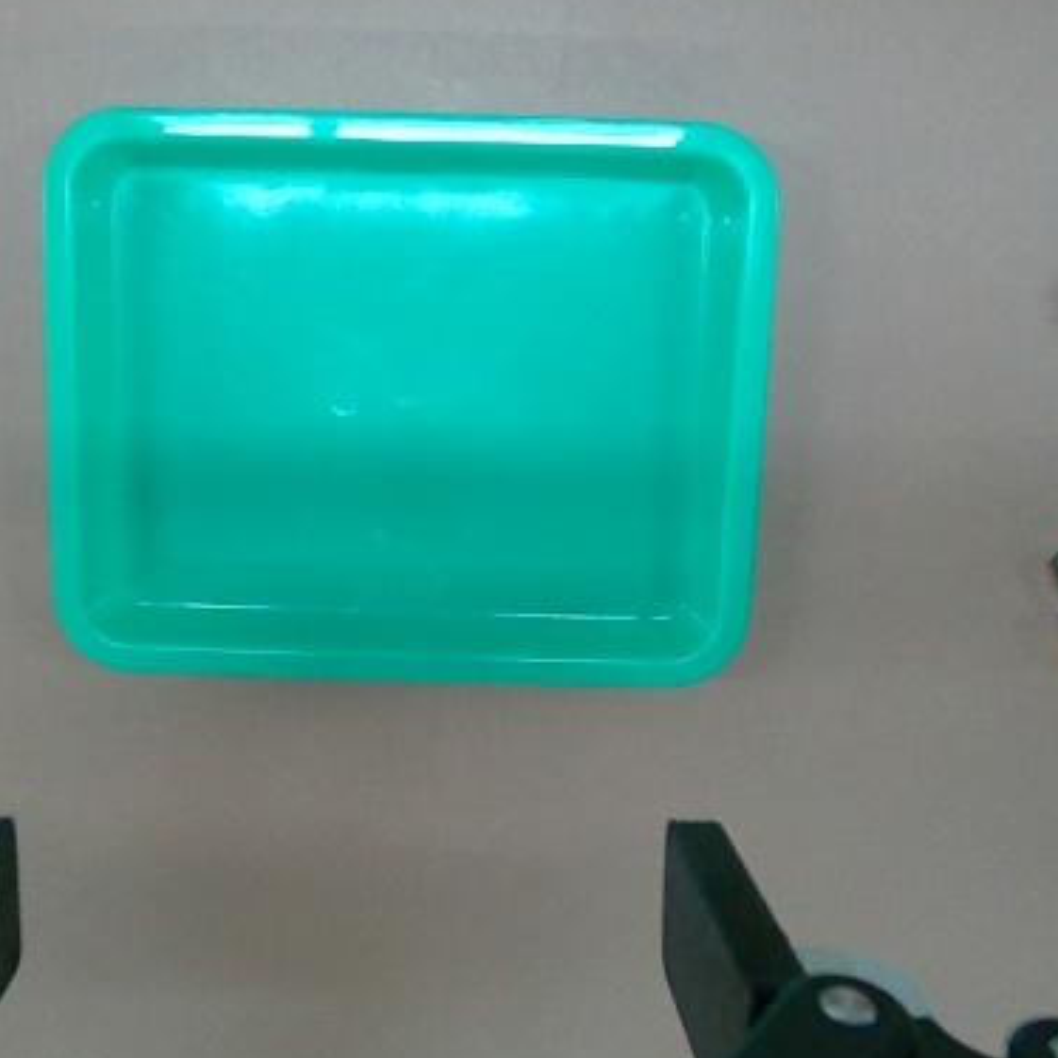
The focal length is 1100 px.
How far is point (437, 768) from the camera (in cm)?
56.1
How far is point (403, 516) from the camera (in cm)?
54.1
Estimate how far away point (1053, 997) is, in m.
0.578
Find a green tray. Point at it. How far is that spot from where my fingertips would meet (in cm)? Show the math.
Where the fingertips would meet: pixel (344, 842), depth ≈ 16.4 cm
Green tray: pixel (408, 380), depth ≈ 53.1 cm
Ahead = object depth - fingertip depth = 53.1 - 16.4 = 36.7 cm
Right of the fingertips ≈ 0.8 cm
Down from the fingertips ≈ -8.5 cm
Distance = √(ahead² + right² + down²) = √(36.7² + 0.8² + (-8.5)²) = 37.7 cm
